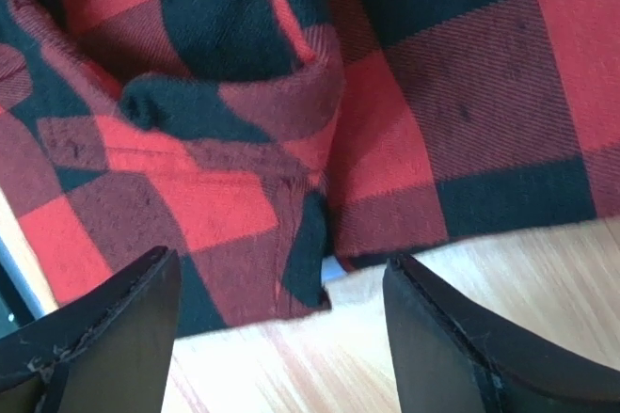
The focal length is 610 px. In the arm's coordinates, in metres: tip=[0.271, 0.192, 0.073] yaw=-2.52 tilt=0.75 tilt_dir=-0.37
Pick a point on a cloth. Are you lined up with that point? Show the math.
Cloth: at (399, 69)
Going straight down, the gripper lands at: (345, 215)
Error right in the picture: about 0.016 m
Error up in the picture: about 0.045 m
Picture right, in the arm's axes = (cos(yaw), sin(yaw)) = (cos(-2.52), sin(-2.52)) = (-0.813, -0.582)
Picture up, in the arm's axes = (-sin(yaw), cos(yaw)) = (0.582, -0.813)
Move = error right * picture right + error up * picture up = 0.016 * (-0.813, -0.582) + 0.045 * (0.582, -0.813) = (0.013, -0.046) m
Goal = tip + move = (0.271, 0.192) + (0.013, -0.046) = (0.284, 0.146) m
Length of the move = sqrt(0.013^2 + (-0.046)^2) = 0.048 m
Lined up (within 0.02 m)? 0.048 >= 0.02, so no
